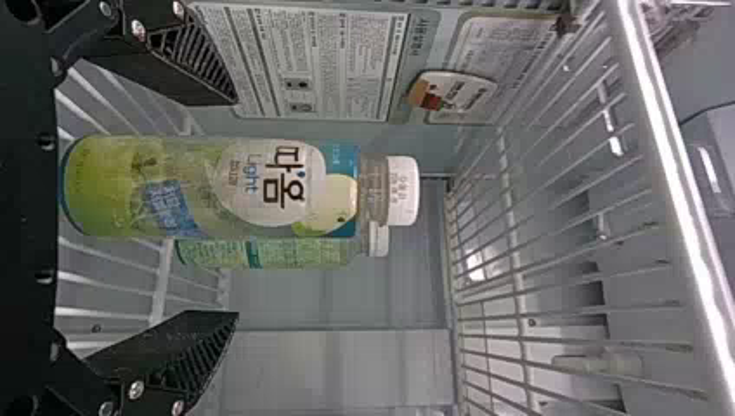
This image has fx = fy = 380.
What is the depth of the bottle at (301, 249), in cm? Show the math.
Actual span ≈ 17.6 cm
Opposite edges: (180, 261), (389, 241)
Span in pixels = sqrt((389 - 180)^2 + (261 - 241)^2) = 210 px
Distance = focal length * actual span / span in pixels = 380 * 17.6 / 210 = 31.8 cm
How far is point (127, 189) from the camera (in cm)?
18.2
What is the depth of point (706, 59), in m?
0.28
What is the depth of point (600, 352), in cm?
43.1
